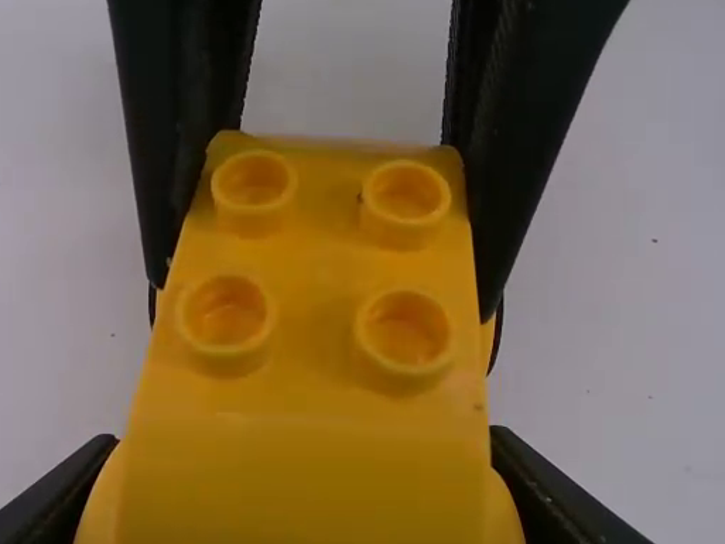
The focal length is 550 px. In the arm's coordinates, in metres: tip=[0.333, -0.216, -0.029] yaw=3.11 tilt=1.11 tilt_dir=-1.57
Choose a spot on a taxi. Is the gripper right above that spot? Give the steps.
Taxi: pixel (328, 376)
Where the gripper would land: (298, 462)
Offset right in the image ≈ 0.006 m
Offset up in the image ≈ -0.006 m, after correcting for the viewing angle (in raw pixels, the point is above the landing spot)
Image right, in the arm's axes = (cos(yaw), sin(yaw)) = (cos(3.11), sin(3.11)) = (-1.000, 0.032)
Image up, in the arm's axes = (-sin(yaw), cos(yaw)) = (-0.032, -1.000)
Move = offset right * image right + offset up * image up = 0.006 * (-1.000, 0.032) + (-0.006) * (-0.032, -1.000) = (-0.006, 0.006) m
Goal = tip + move = (0.333, -0.216) + (-0.006, 0.006) = (0.327, -0.210) m
Distance to move = sqrt((-0.006)^2 + 0.006^2) = 0.008 m
Lined up (within 0.02 m)? 0.008 < 0.02, so yes
